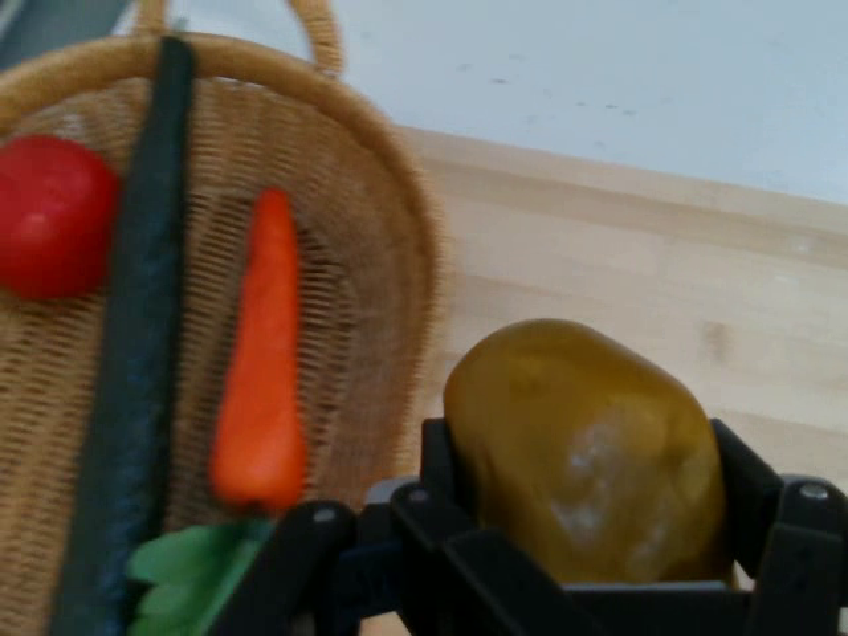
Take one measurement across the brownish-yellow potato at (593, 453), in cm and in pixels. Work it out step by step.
Actual size ≈ 4.9 cm
Endpoints: (463, 465), (716, 442)
Size in pixels = sqrt((716 - 463)^2 + (465 - 442)^2) = 254 px
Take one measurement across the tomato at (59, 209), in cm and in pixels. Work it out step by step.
Actual size ≈ 7.4 cm
Endpoints: (59, 139), (59, 296)
Size in pixels = 296 - 139 = 157 px
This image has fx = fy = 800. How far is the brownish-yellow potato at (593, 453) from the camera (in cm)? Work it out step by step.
Depth = focal length * actual size / size in pixels = 800 * 4.9 / 254 = 15.4 cm
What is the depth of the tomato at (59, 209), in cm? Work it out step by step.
Depth = focal length * actual size / size in pixels = 800 * 7.4 / 157 = 37.7 cm
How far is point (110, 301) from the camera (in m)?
0.364
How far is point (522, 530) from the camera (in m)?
0.144
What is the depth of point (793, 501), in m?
0.131
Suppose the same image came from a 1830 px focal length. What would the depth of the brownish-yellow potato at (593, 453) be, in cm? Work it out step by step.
Depth = focal length * actual size / size in pixels = 1830 * 4.9 / 254 = 35.3 cm
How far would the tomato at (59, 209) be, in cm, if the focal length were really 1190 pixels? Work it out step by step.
Depth = focal length * actual size / size in pixels = 1190 * 7.4 / 157 = 56.1 cm
